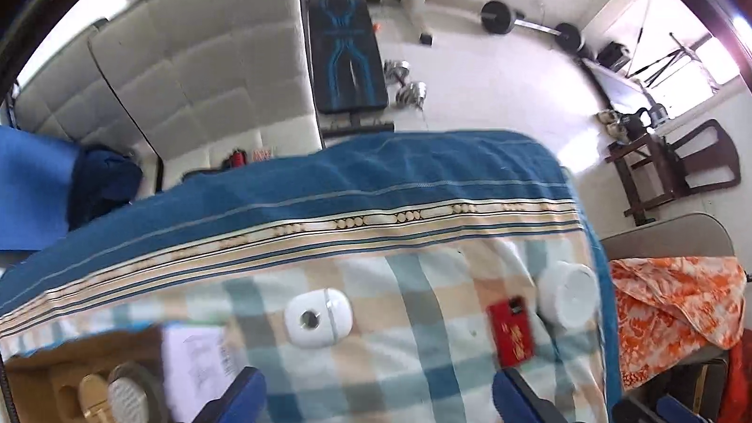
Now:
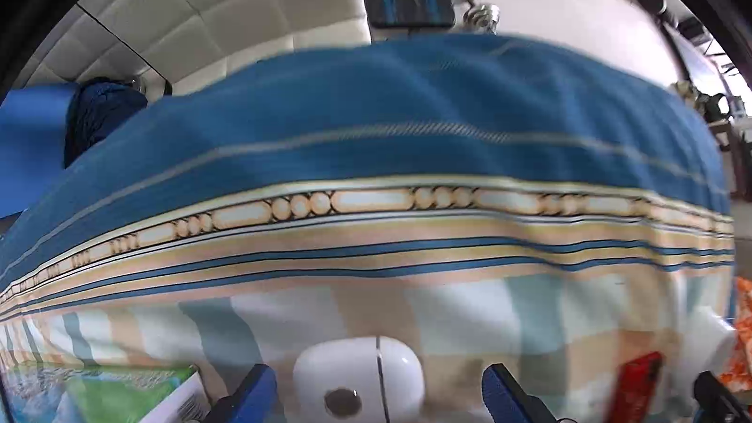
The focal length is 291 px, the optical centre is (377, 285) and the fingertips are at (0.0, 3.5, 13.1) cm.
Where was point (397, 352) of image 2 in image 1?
[336, 296]
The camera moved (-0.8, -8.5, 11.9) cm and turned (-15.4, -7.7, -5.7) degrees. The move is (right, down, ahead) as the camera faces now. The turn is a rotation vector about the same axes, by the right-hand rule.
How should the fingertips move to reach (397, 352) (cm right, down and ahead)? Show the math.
Same point in image 1: (336, 296)
Lens distortion: small
Without the rotation = (336, 296) rotated by (15.4, 7.7, 5.7) degrees = (378, 215)
Shift in y = 215 - 352 = -137 px
Pixels from centre = 215 - 285 = -70 px
Depth = (focal length × move down - pixels from centre × move ahead) / shift = (291 × (-8.5) - (-70) × 11.9) / (-137) = (-2473.5 - (-833)) / (-137) = -1640.5 / (-137) = 12.0 cm
Right of the camera = (x - centre x) × depth / focal length = (397 - 377) × 12.0 / 291 = 0.8 cm
Down from the camera = (y - centre y) × depth / focal length = (352 - 285) × 12.0 / 291 = 2.8 cm
From the fingertips = (right, down, depth) - fingertips = (0.8, 2.8, 12.0) - (0.0, 3.5, 13.1) = (0.8, -0.7, -1.1) cm
Would closing now pinch that exact spot? yes
